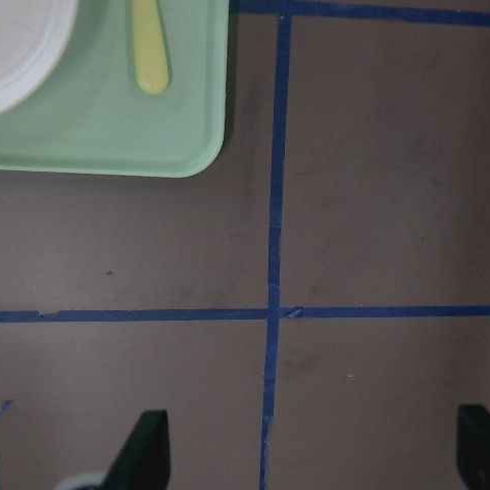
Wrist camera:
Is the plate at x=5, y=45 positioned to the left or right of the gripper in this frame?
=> left
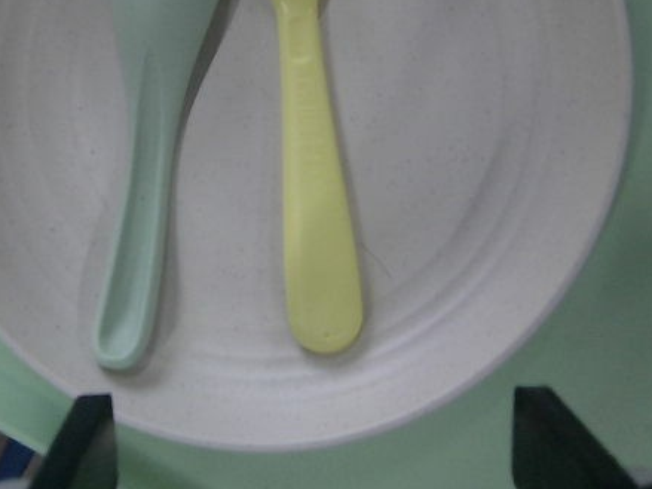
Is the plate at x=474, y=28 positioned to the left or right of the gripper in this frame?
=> right
